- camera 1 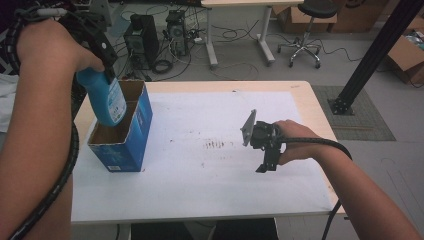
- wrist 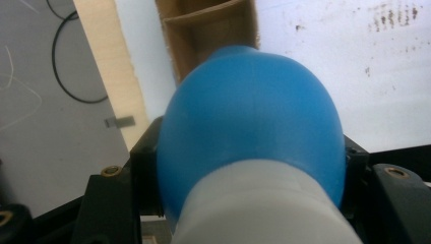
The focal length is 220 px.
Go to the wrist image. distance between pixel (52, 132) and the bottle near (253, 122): 1.520 m
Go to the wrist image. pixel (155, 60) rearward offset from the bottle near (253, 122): 0.351 m
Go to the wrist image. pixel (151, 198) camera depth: 0.081 m
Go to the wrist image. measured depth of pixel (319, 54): 0.380 m
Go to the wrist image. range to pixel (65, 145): 1.270 m
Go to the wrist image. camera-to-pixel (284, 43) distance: 0.380 m
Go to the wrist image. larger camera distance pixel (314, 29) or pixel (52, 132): pixel (52, 132)
